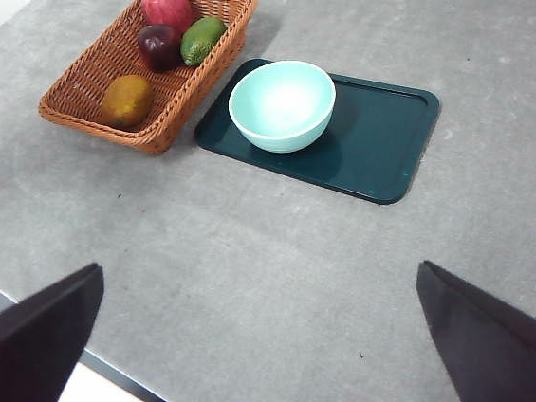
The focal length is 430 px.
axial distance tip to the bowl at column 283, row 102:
41 cm.
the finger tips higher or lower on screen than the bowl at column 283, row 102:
Lower.
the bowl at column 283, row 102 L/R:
Right.
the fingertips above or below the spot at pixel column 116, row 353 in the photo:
Above.
